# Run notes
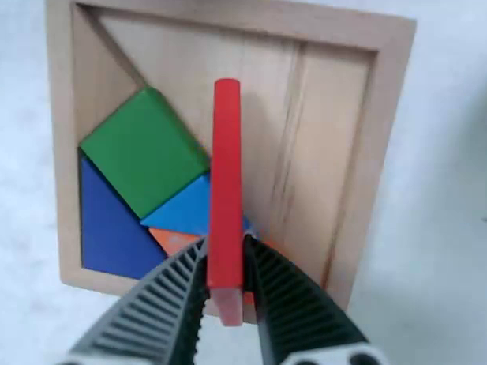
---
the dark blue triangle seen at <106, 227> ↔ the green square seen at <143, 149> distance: 38 mm.
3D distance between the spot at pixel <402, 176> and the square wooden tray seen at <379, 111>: 28 mm.
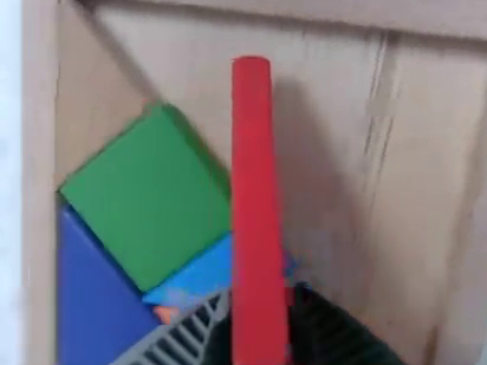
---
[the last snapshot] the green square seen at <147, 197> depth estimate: 139 mm.
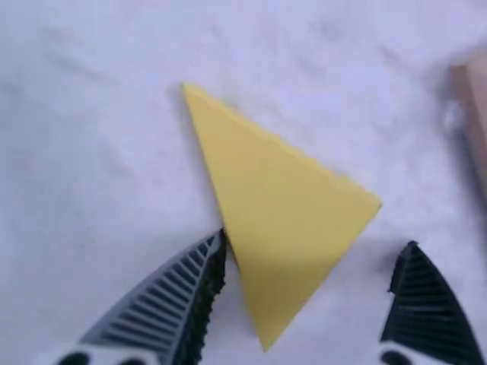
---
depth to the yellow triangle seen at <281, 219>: 116 mm.
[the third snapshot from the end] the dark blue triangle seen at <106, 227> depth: 144 mm.
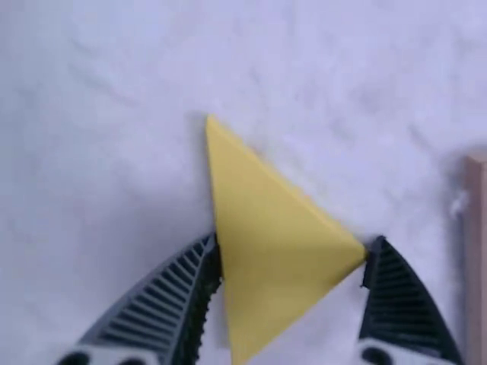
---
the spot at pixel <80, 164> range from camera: 106 mm.
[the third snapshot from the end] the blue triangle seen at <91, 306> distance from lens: 151 mm.
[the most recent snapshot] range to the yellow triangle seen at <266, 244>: 115 mm.
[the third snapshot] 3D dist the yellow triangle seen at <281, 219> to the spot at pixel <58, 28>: 90 mm.
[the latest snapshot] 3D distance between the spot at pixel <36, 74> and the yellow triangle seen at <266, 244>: 85 mm.
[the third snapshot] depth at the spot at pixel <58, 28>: 100 mm.
